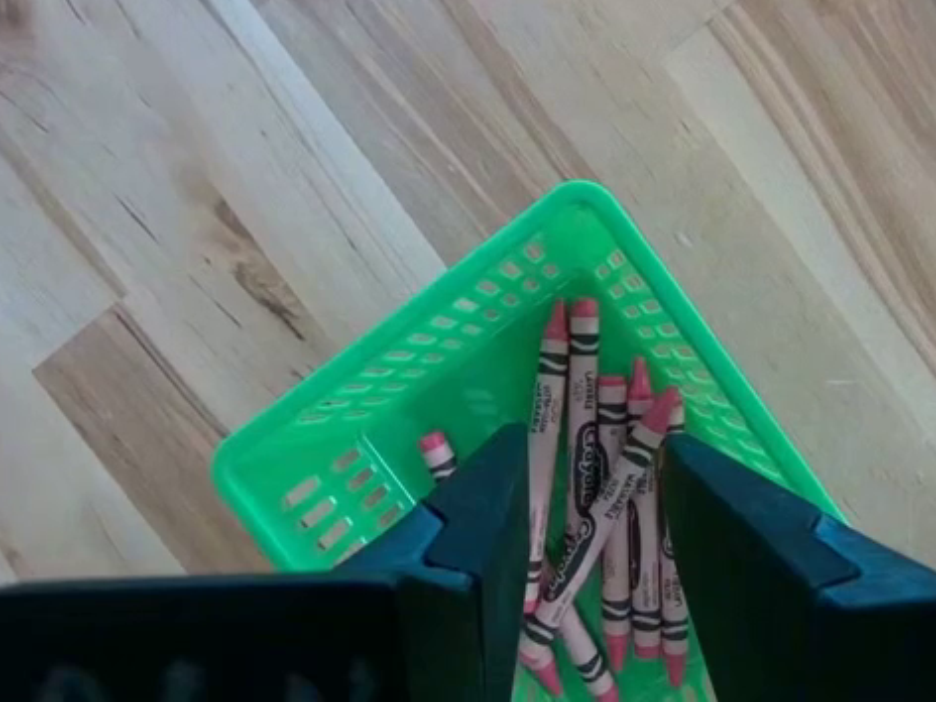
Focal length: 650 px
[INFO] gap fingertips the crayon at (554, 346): 8.5 cm.
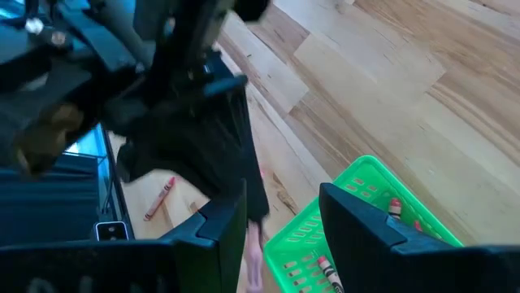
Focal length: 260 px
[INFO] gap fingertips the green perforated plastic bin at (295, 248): 13.0 cm.
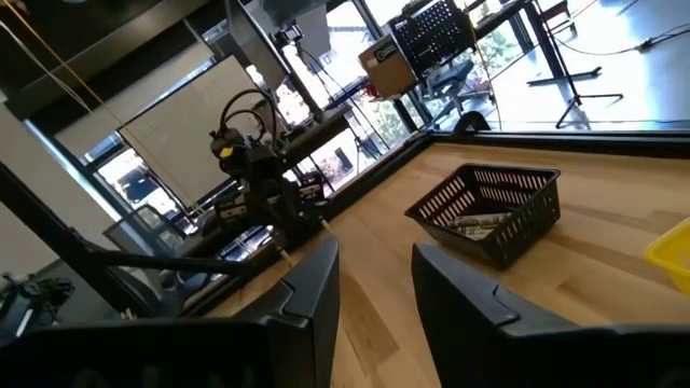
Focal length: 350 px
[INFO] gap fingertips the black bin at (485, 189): 37.4 cm.
